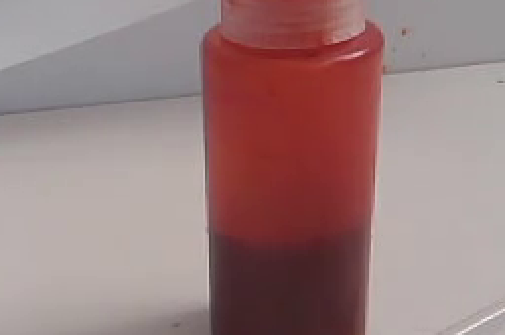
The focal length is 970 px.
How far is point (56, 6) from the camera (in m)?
0.613
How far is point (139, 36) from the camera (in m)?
0.652
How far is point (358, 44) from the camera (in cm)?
34.8
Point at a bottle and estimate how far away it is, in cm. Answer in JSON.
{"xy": [294, 50], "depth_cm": 34.2}
